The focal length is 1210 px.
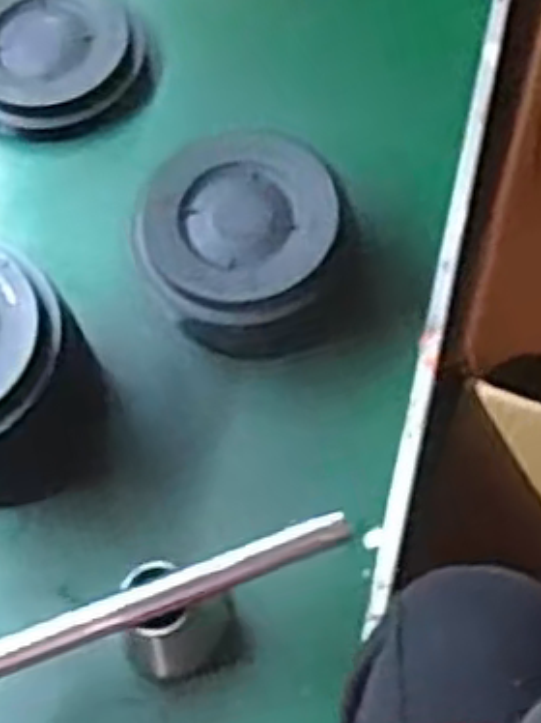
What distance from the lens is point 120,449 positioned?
699mm

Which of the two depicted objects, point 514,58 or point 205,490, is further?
point 514,58

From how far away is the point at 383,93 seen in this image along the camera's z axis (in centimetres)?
79.6

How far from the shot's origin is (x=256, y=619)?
0.65 meters

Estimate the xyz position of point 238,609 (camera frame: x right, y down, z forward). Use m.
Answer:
(-0.017, 0.133, 0.648)

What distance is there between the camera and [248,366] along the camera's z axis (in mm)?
724

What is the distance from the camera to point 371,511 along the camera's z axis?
2.187 ft

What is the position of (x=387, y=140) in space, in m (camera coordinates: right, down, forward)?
(0.075, -0.141, 0.776)

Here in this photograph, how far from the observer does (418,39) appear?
812 mm

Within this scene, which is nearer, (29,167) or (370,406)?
(370,406)

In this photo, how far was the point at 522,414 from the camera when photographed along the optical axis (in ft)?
2.36

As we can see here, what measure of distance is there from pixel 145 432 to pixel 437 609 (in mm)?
221

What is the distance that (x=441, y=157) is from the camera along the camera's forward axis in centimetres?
76.0

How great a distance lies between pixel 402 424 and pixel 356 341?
62mm

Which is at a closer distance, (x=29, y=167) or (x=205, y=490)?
(x=205, y=490)

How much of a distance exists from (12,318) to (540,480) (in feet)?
1.08

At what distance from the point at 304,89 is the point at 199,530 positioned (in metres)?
0.31

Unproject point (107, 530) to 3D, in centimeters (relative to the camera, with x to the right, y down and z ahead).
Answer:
(-9.1, 9.4, 67.6)

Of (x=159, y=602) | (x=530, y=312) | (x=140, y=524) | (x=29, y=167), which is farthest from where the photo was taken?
(x=530, y=312)

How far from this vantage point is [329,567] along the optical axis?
0.66 metres

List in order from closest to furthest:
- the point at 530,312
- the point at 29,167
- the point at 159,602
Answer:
the point at 159,602 < the point at 29,167 < the point at 530,312

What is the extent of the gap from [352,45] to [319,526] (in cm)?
36.6

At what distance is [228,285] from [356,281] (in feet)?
0.30
